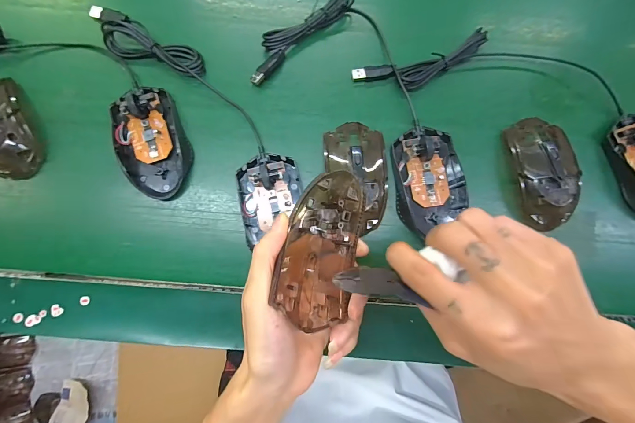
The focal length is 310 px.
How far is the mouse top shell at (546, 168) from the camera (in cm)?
30.6
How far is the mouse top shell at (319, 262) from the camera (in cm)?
23.2
